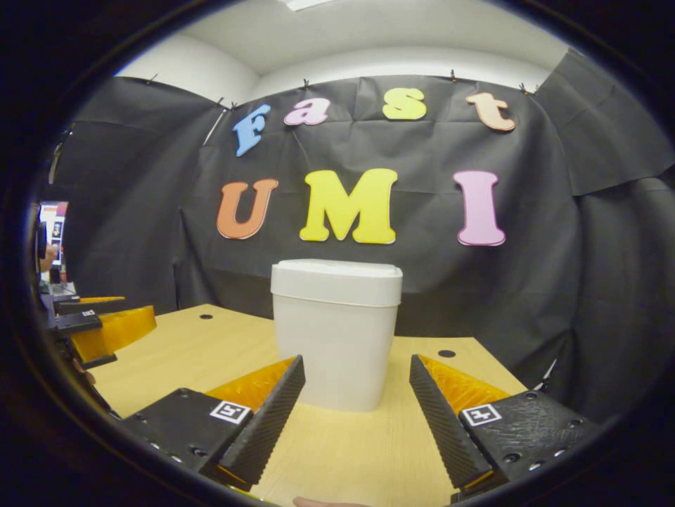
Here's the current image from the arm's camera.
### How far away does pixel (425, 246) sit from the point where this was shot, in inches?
27.0

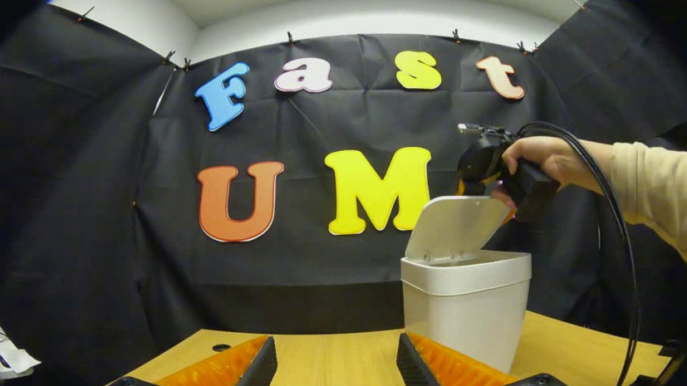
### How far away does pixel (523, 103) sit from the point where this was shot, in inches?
33.5

